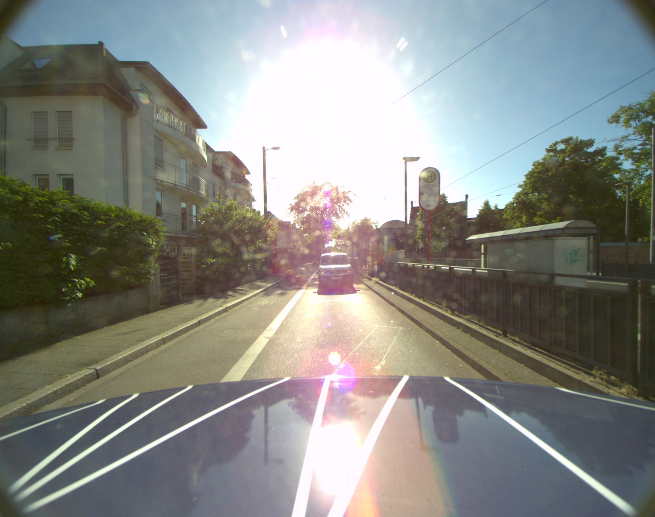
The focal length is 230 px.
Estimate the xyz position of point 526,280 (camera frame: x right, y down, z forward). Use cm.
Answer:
(259, 25, 301)

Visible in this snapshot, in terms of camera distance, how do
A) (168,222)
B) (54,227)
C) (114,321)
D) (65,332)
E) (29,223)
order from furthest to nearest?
(168,222)
(114,321)
(65,332)
(54,227)
(29,223)

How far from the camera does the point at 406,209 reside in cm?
788

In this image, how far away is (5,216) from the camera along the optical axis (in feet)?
10.8

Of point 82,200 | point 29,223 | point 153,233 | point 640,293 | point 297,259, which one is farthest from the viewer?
point 297,259

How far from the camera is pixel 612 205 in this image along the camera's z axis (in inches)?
1679

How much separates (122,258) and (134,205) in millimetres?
8099

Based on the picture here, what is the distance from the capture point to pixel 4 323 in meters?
3.37

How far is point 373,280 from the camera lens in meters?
12.8

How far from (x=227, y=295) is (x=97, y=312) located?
194 inches

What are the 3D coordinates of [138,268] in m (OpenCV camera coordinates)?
(-4.64, 0.17, 5.61)

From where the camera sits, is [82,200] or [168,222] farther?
[168,222]

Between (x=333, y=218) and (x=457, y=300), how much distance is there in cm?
4523

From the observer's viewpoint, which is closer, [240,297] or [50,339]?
[50,339]

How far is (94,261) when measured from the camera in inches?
179

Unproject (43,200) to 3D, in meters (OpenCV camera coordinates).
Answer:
(-4.97, -1.06, 4.01)

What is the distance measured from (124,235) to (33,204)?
1590 mm

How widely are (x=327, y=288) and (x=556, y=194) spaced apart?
5033 cm

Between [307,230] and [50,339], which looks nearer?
[50,339]

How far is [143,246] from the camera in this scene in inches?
217

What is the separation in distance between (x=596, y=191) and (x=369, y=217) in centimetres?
4215

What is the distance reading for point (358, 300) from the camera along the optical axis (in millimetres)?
8702

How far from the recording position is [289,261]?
91.9 feet
